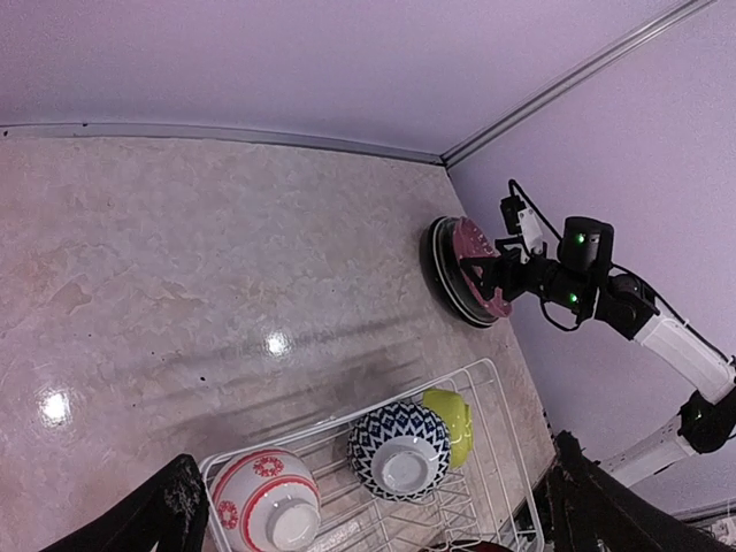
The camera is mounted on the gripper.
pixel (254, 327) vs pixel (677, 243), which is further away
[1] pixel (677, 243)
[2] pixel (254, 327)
1

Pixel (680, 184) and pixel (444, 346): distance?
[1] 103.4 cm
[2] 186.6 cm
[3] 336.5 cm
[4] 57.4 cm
4

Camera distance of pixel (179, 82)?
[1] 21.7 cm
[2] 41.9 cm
2

